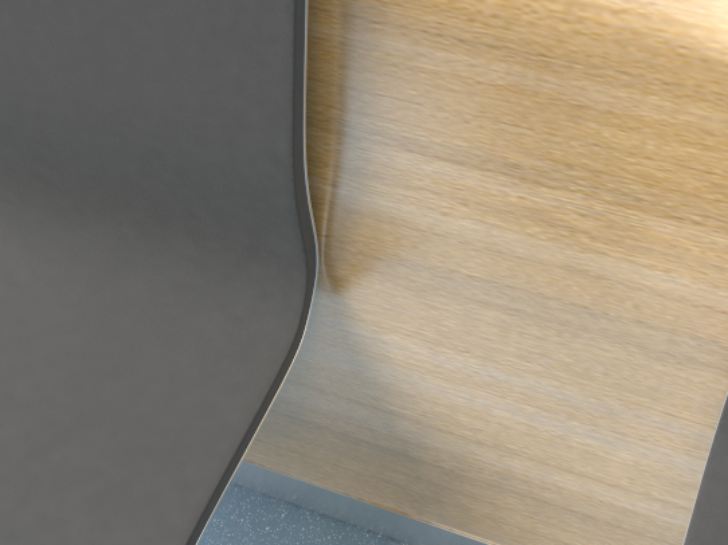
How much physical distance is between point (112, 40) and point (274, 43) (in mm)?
185

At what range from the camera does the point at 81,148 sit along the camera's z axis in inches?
52.4

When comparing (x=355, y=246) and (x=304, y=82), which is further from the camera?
(x=355, y=246)

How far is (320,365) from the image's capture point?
1.48 m

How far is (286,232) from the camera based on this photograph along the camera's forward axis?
4.28 feet

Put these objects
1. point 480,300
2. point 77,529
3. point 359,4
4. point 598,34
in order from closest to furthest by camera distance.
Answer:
point 598,34
point 359,4
point 77,529
point 480,300

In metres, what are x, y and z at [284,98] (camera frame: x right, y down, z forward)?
(-0.08, -0.17, 1.17)

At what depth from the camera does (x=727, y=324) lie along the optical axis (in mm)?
1210

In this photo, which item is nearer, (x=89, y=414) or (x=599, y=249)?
(x=599, y=249)

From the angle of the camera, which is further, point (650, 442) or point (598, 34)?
point (650, 442)

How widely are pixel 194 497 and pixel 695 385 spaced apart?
547 mm

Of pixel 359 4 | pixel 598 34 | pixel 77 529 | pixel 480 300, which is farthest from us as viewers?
pixel 480 300

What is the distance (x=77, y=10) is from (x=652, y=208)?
0.61 meters

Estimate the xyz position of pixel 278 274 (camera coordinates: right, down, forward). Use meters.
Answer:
(-0.10, 0.00, 1.36)

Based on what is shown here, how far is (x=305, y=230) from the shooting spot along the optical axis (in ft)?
4.27

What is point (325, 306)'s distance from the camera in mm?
1418

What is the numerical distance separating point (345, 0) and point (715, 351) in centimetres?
52

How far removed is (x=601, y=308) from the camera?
1.26 metres

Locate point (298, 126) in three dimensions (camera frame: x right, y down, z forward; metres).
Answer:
(-0.07, -0.15, 1.20)

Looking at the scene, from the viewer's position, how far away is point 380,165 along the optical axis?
126cm

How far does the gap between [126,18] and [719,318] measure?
26.3 inches

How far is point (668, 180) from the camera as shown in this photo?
3.74 feet

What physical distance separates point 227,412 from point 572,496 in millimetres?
442
